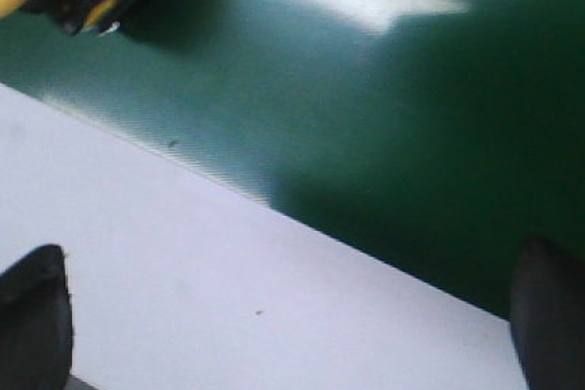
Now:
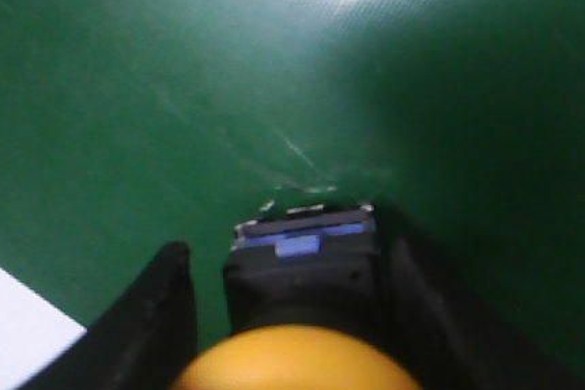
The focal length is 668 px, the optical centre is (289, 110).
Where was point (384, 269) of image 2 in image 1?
on the gripper
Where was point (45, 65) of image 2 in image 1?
out of view
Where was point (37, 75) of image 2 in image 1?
out of view
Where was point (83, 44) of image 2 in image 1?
out of view
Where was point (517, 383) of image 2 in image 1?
on the gripper
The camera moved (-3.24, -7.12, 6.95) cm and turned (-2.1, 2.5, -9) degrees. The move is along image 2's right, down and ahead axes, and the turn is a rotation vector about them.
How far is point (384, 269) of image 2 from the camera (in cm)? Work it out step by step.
Match in image 1: it moves with the camera, so can't triangulate
Estimated depth ≈ 11.5 cm
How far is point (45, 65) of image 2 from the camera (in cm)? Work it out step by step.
Match in image 1: out of view, so can't triangulate
Estimated depth ≈ 16.2 cm
